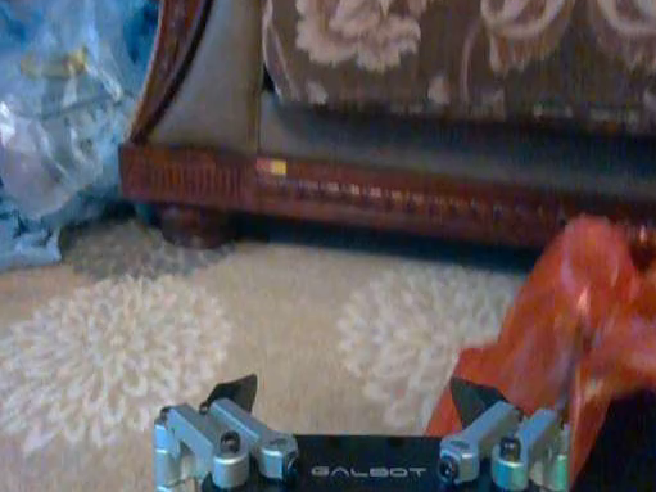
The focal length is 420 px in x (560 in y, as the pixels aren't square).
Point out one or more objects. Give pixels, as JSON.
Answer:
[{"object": "garbage bag", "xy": [624, 323]}]

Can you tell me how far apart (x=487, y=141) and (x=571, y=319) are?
57.1cm

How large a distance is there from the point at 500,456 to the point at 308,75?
0.596 meters

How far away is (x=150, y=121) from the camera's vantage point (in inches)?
30.82

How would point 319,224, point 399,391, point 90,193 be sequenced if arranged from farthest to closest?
1. point 319,224
2. point 90,193
3. point 399,391

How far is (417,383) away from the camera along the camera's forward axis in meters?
0.596

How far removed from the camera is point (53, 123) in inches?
30.12

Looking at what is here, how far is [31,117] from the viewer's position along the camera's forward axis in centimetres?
74.7

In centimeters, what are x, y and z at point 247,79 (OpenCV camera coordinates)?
(-14.3, -22.2, 74.5)

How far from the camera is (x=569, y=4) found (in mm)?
606

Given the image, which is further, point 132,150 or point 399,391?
point 132,150

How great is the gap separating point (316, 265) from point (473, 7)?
0.446 m

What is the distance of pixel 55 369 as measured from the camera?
56.9cm

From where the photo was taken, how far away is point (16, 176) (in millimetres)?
752

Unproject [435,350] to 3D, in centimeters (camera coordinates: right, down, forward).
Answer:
(17.2, 12.4, 66.0)

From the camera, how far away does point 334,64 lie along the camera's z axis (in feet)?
2.125

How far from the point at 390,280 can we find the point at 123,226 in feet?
1.933

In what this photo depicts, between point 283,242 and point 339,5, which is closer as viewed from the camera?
point 339,5
